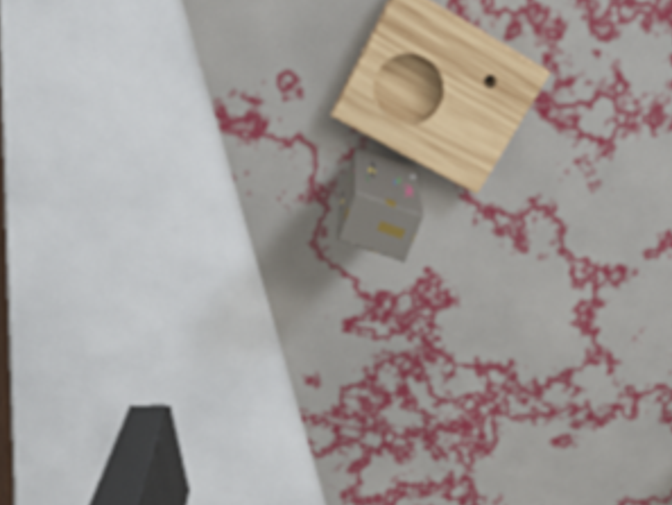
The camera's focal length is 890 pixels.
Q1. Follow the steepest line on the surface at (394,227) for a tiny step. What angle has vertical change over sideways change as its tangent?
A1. 0 deg.

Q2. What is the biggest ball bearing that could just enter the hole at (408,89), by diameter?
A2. 3.1 cm.

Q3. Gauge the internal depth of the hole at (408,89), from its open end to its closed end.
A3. 1.1 cm.

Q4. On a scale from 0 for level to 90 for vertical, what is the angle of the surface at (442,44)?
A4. 0 deg.

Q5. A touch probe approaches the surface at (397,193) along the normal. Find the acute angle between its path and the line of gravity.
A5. 90 deg.

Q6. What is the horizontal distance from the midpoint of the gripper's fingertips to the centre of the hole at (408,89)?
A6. 1.3 cm.

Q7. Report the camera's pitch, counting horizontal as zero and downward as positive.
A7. 69 deg.

